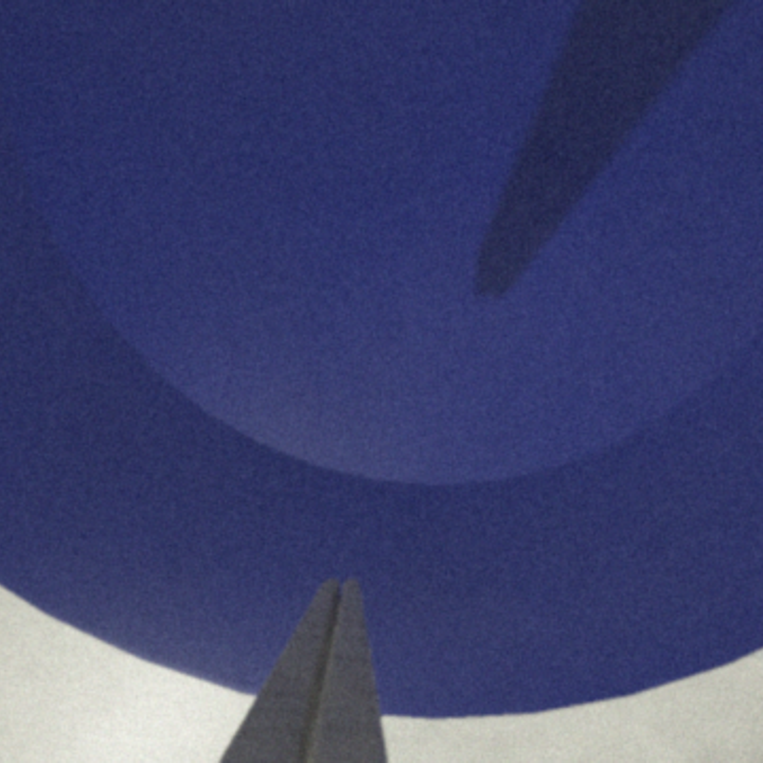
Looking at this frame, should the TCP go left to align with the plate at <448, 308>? No
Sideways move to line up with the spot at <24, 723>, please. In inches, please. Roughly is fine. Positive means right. -4
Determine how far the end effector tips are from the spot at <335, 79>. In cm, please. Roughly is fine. 9
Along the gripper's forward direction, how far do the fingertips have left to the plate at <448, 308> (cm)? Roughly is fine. 3
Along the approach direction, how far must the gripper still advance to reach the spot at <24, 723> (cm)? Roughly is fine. 4
